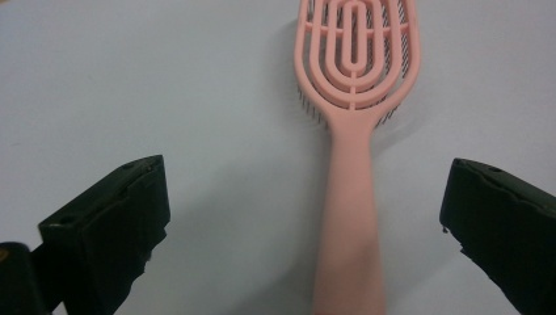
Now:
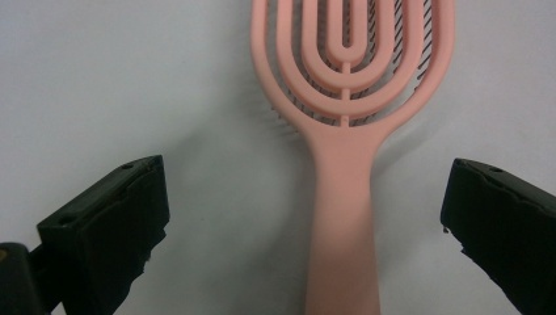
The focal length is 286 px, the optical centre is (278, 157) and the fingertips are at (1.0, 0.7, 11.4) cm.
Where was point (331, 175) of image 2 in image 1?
[342, 139]
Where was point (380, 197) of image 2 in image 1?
[381, 182]
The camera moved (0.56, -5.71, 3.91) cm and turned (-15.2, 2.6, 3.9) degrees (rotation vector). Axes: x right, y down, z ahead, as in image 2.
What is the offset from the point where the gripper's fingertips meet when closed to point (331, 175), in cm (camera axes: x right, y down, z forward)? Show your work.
In image 1: (342, 139)
Lens distortion: small
Corrected for the turn = (342, 139) rotated by (15.2, -2.6, -3.9) degrees = (328, 56)
Disparity in y = 56 − 175 = -119 px
Pixels from centre = 56 − 157 = -101 px
Depth = (focal length × move down − pixels from centre × move ahead) / disparity = (286 × (-5.71) − (-101) × 3.91) / (-119) = (-1633.06 − (-394.91)) / (-119) = -1238.15 / (-119) = 10.4 cm
Right of the camera = (x − centre x) × depth / focal length = (331 − 278) × 10.4 / 286 = 1.9 cm
Down from the camera = (y − centre y) × depth / focal length = (175 − 157) × 10.4 / 286 = 0.7 cm
Offset = (right, down, depth) − fingertips = (1.9, 0.7, 10.4) − (1.0, 0.7, 11.4) = (0.9, 0.0, -1.0) cm
Between the fingers? yes
